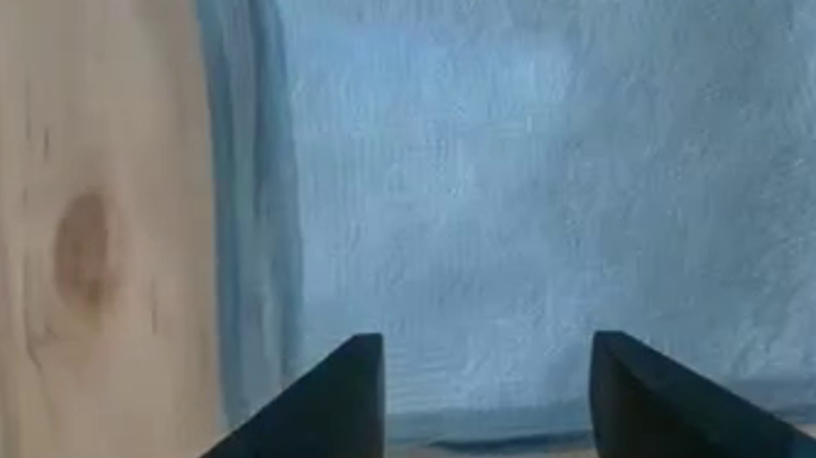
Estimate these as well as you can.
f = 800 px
For the fingertips to be even with the towel at (581, 118), the arm must advance 85 mm.
The left/right displacement of the towel at (581, 118) relative to the tool tip is 27 mm right.
From the hand camera's perspective, the towel at (581, 118) is offset from the gripper centerline by 15 mm up.
